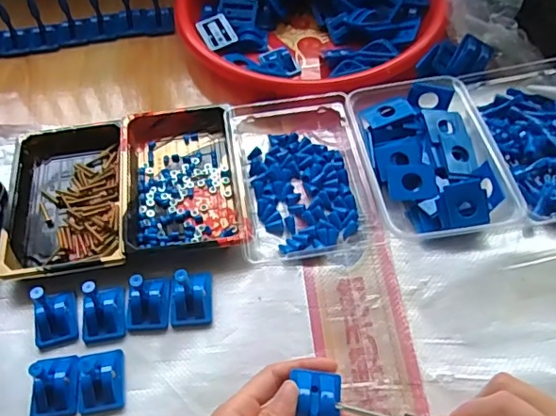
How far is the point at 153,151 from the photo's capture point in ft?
1.74

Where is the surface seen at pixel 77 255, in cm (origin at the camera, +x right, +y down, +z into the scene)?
(-17.8, 4.2, 46.4)

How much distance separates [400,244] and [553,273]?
121 millimetres

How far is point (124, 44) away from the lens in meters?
0.62

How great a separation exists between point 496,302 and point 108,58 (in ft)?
1.61

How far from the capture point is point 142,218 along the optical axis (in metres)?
0.48

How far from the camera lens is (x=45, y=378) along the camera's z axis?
0.39m

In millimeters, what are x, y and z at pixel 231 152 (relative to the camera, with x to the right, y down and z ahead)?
(-46, -54, 507)

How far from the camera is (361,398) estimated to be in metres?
0.39

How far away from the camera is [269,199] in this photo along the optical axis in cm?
49.0

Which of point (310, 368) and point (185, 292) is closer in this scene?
point (310, 368)

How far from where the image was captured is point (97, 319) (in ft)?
1.39

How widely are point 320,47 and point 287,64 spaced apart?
54 mm

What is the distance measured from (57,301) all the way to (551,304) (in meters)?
0.40

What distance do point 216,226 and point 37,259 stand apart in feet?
0.55

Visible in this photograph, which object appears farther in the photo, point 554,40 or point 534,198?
point 554,40

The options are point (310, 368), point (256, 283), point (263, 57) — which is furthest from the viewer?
point (263, 57)

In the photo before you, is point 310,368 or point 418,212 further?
point 418,212

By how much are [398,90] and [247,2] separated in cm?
22.3

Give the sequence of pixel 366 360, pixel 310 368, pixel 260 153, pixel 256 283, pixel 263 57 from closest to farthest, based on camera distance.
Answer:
1. pixel 310 368
2. pixel 366 360
3. pixel 256 283
4. pixel 260 153
5. pixel 263 57

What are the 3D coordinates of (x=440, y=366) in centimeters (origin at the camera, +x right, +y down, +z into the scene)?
(11.9, 11.7, 40.6)

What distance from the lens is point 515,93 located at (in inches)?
21.17

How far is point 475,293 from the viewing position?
0.44 meters
